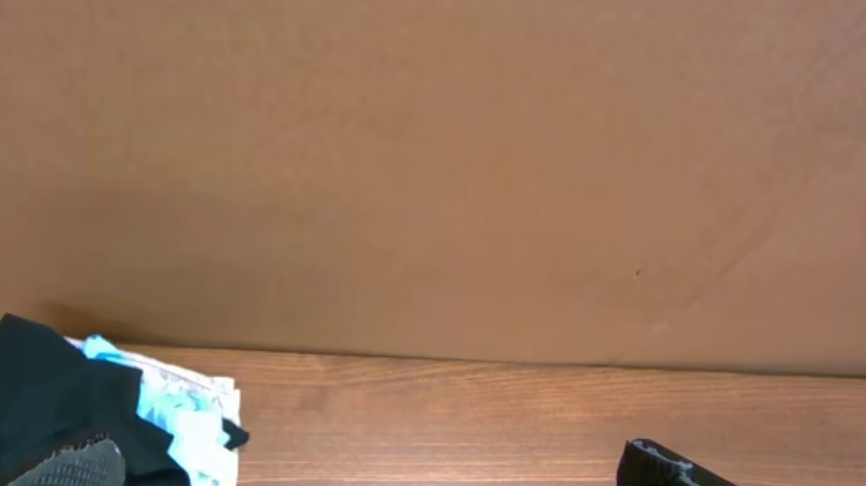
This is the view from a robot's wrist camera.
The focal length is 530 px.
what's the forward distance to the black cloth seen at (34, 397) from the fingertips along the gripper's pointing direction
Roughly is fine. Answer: 274mm
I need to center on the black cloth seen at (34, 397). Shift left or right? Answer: left
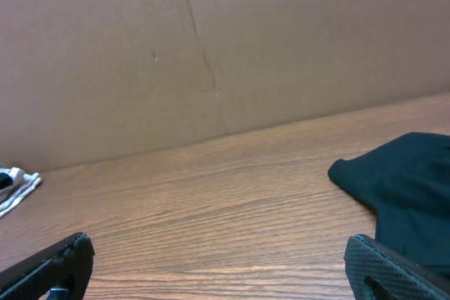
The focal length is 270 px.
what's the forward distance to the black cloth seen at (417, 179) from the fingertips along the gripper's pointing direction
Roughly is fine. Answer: 211mm
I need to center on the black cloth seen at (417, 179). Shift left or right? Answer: right
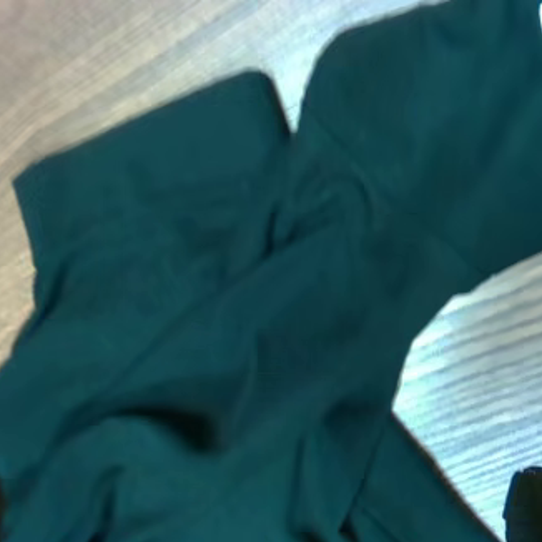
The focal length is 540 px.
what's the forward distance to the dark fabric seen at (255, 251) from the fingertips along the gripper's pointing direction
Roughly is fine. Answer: 232mm
